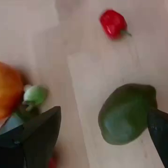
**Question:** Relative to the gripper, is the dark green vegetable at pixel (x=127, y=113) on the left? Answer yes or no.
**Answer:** No.

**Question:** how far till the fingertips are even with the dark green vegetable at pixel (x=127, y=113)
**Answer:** 3.6 cm.

